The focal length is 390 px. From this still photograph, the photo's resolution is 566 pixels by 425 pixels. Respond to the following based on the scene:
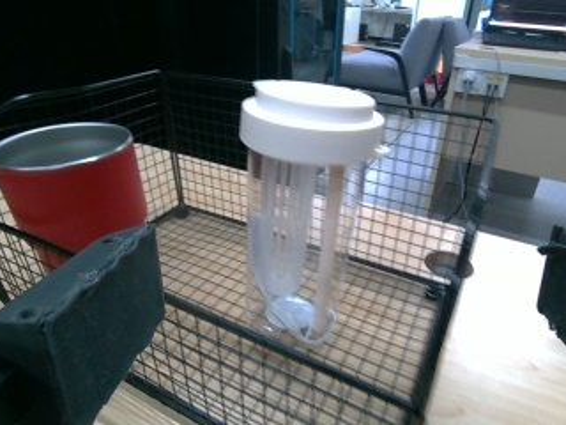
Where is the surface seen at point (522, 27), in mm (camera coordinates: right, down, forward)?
(961, -742, 1451)

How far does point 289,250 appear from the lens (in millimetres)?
229

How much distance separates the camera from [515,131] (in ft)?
4.265

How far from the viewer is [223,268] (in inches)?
14.71

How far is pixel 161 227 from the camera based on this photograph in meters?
0.439

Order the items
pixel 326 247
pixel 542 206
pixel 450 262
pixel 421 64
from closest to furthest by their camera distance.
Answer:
pixel 326 247 → pixel 450 262 → pixel 542 206 → pixel 421 64

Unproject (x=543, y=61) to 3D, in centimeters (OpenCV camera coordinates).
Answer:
(85.4, -49.6, 117.9)

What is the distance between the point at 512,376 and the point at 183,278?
28.1cm

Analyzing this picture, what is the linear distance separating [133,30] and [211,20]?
278 millimetres

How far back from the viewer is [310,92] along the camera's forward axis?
0.220 meters

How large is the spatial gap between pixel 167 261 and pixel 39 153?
14.3cm

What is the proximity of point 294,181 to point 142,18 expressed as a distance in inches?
58.67

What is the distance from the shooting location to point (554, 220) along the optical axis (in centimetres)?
165.1

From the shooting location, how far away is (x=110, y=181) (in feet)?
0.845

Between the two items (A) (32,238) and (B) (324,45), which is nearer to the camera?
(A) (32,238)

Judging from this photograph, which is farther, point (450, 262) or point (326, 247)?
point (450, 262)

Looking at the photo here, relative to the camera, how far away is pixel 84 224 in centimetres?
25.6

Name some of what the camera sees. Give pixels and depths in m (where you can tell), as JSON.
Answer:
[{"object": "mesh", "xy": [209, 124]}, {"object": "cup", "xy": [71, 190], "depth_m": 0.244}, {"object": "bottle", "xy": [306, 204], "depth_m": 0.214}, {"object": "chair", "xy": [413, 54], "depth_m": 2.835}]
